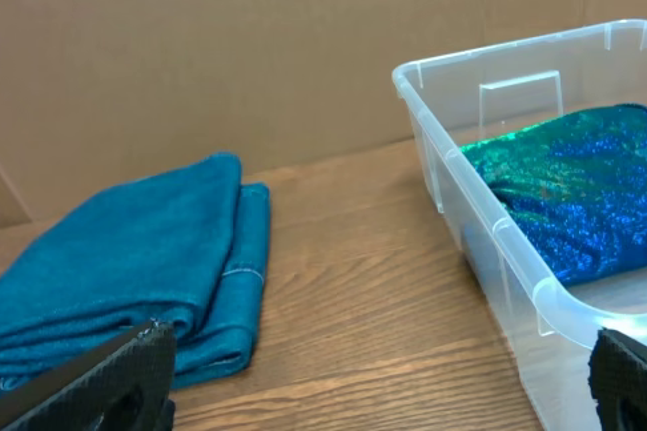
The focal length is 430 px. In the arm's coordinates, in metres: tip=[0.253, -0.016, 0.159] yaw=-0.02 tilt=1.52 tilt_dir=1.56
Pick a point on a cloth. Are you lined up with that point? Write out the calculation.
Cloth: pixel (621, 185)
Spot straight below the gripper: below the picture
Offset right in the picture ≈ 0.174 m
Offset up in the picture ≈ 0.236 m
Picture right, in the arm's axes = (cos(yaw), sin(yaw)) = (cos(-0.02), sin(-0.02)) = (1.000, -0.020)
Picture up, in the arm's axes = (-sin(yaw), cos(yaw)) = (0.020, 1.000)
Move = offset right × picture right + offset up × picture up = 0.174 × (1.000, -0.020) + 0.236 × (0.020, 1.000) = (0.179, 0.233) m
Target = tip + move = (0.253, -0.016) + (0.179, 0.233) = (0.432, 0.217) m
Length of the move = √(0.179² + 0.233²) = 0.294 m
Lined up (within 0.02 m)? 0.294 ≥ 0.02, so no
